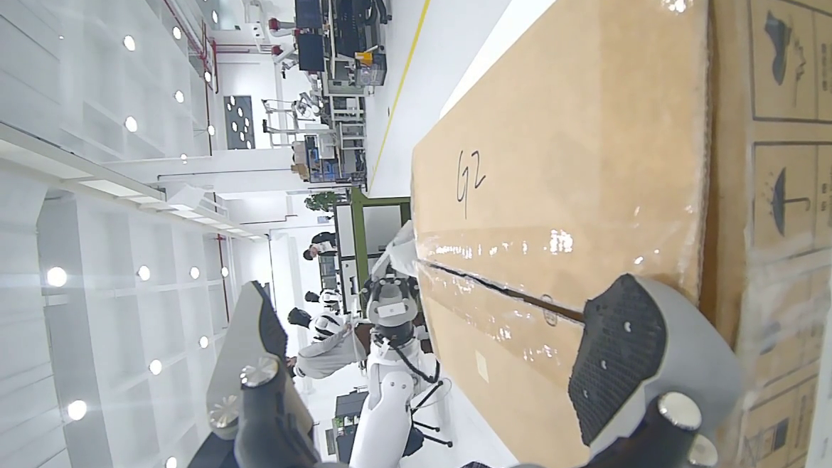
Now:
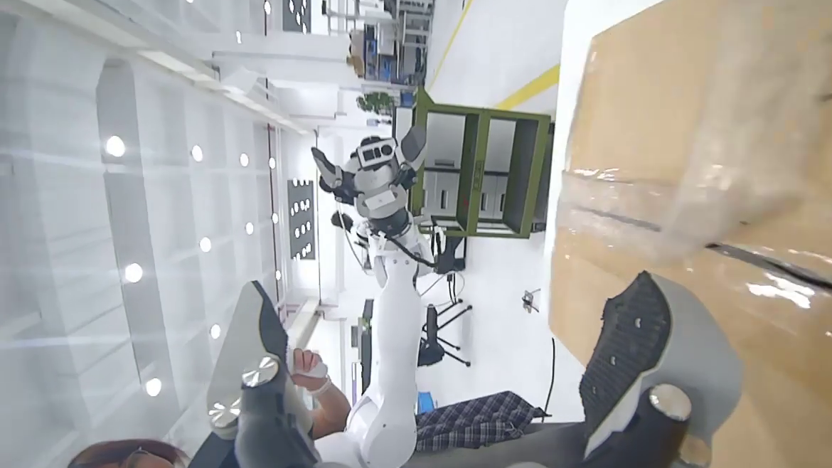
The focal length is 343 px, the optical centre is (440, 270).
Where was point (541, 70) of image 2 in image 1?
hidden
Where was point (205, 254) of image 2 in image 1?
[156, 377]
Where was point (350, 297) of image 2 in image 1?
[320, 398]
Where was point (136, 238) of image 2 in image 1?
[79, 371]
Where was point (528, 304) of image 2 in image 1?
hidden
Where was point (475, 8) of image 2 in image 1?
[400, 112]
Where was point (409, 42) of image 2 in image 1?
[347, 146]
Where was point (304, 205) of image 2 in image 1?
hidden
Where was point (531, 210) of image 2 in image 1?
hidden
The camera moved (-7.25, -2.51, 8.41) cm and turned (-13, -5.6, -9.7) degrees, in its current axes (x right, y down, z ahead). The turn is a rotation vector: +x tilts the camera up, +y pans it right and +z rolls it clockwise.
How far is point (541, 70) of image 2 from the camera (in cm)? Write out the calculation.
Same point in image 1: hidden, so can't triangulate
Depth ~ 194.6 cm
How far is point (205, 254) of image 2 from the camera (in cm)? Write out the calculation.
Same point in image 1: (156, 377)
Lens distortion: small
Without the rotation = (156, 377) rotated by (13, 5.6, 9.7) degrees = (209, 250)
Parallax in x = 209 - 205 = 4 px, too small to triangulate
Depth ~ 479.8 cm
